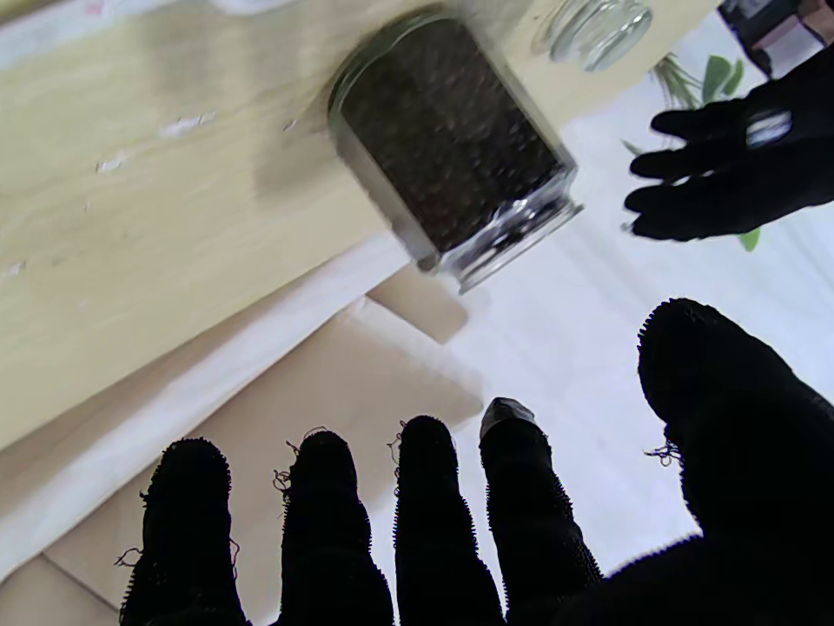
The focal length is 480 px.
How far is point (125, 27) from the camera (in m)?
0.16
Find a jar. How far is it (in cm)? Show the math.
Location: (461, 163)
Opposite edges: (372, 37), (523, 251)
Span in the image = √((523 - 372)² + (251 - 37)²) = 262 px
True span ≈ 14.2 cm
Depth = focal length × true span / span in the image = 480 × 14.2 / 262 = 26.0 cm
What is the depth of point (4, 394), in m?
0.35
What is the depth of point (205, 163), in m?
0.26
